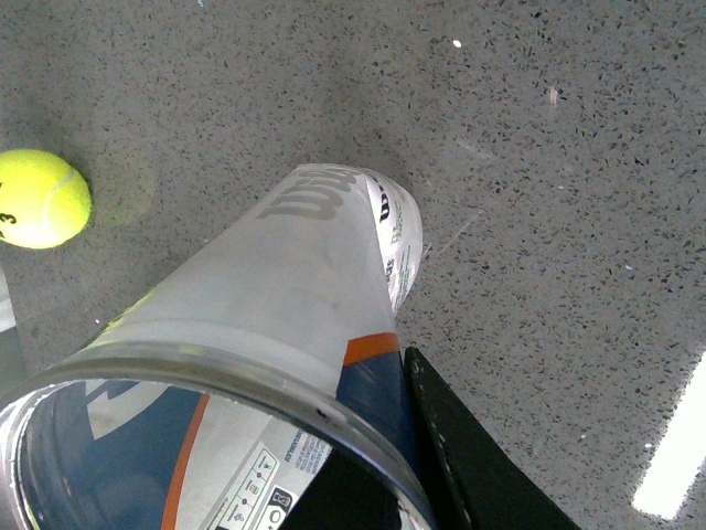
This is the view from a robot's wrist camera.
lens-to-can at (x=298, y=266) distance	8 cm.
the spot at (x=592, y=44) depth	20 cm.
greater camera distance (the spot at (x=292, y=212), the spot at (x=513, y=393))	The spot at (x=513, y=393).
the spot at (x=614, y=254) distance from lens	22 cm.
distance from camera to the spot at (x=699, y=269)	21 cm.
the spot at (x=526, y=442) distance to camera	27 cm.
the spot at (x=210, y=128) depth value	28 cm.
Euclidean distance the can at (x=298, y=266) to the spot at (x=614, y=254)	20 cm.
